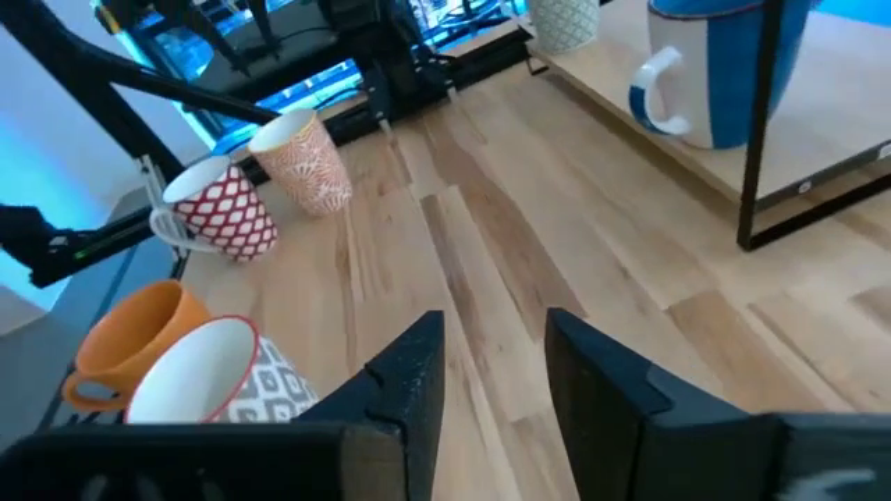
If you stuck a marker halfway between the blue mug located at (700, 64) and the red-and-white checked mug located at (212, 199), which side of the marker would the blue mug located at (700, 64) be on, right or left?
(A) left (B) right
B
In this photo, which edge of the blue mug located at (700, 64) faces toward the red-and-white checked mug located at (212, 199): left or right?
(A) left (B) right
A
If a banner gradually covered the image from the bottom up, which of the blue mug located at (700, 64) or the grey-patterned white mug located at (220, 380) would be hidden first?
(A) the blue mug (B) the grey-patterned white mug
B
